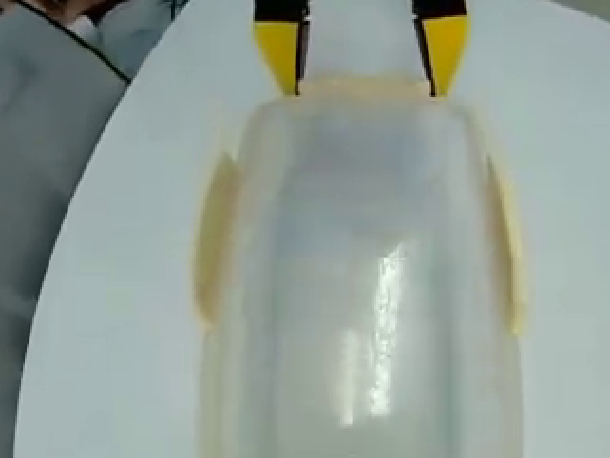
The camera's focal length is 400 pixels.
Now find how far the spot at pixel (599, 76) is from the spot at pixel (546, 50). Give it in centimeters. -> approx. 7 centimeters
how far apart the spot at pixel (137, 263) and the spot at pixel (278, 306)
Give it in centimeters. -> approx. 13 centimeters
How far away does the spot at pixel (550, 297) sit from the point where this was shot in centimeters? -> approx. 23 centimeters
What is the depth value of the spot at pixel (599, 76) in centimeters? -> approx. 35 centimeters
Is the spot at pixel (137, 263) less than 16 centimeters away from where the picture was taken? -> nope
Which is nearest the camera out of the spot at pixel (228, 48) and the spot at pixel (278, 306)? -> the spot at pixel (278, 306)
